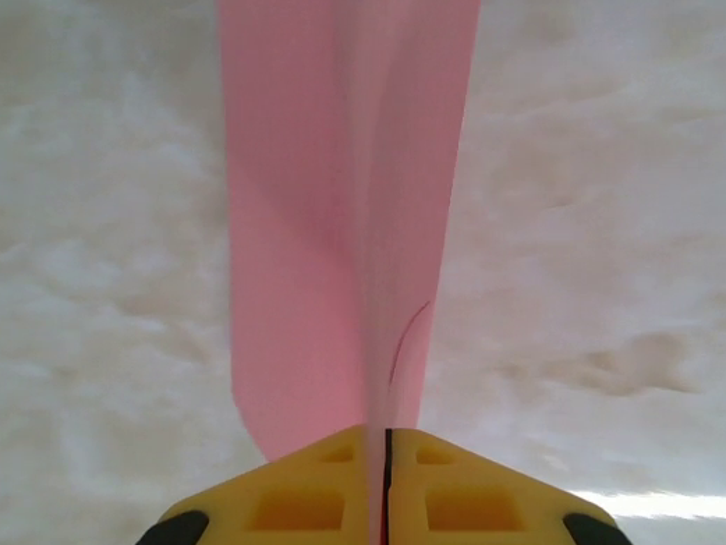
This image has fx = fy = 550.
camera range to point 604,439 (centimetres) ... 23.4
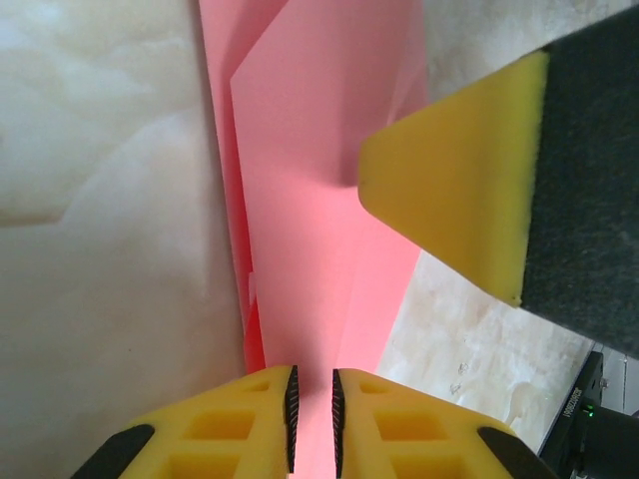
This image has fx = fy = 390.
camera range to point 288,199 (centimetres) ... 10.3
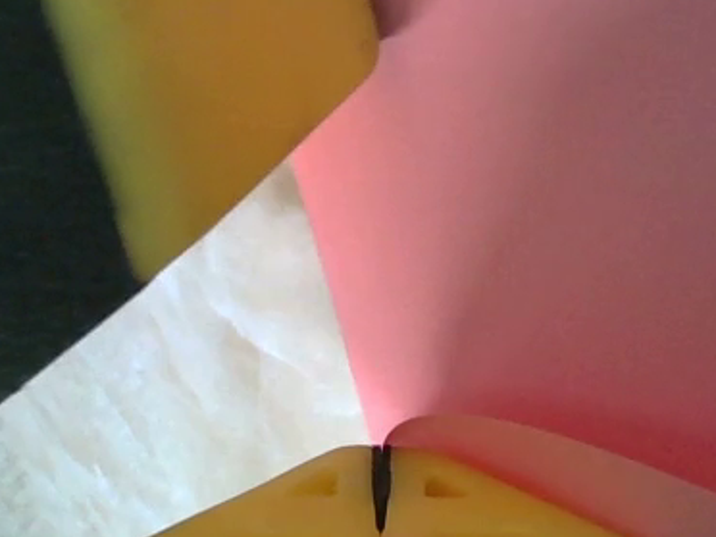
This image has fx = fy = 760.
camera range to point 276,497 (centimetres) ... 7.9
